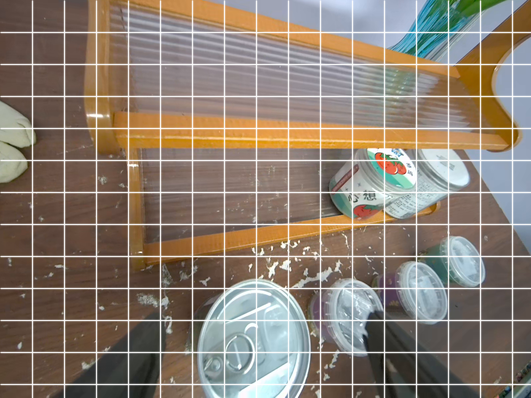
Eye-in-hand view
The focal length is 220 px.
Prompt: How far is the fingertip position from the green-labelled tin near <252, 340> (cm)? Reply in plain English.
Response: Distance from the claw tips to the green-labelled tin near <252, 340> is estimated at 6.1 cm.

